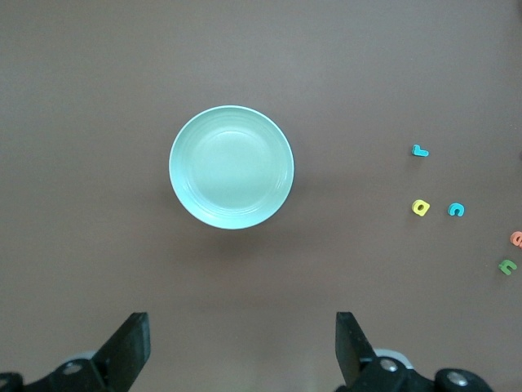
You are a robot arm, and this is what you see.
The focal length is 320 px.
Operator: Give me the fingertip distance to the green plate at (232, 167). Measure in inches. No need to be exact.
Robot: 15 in from the fingertips.
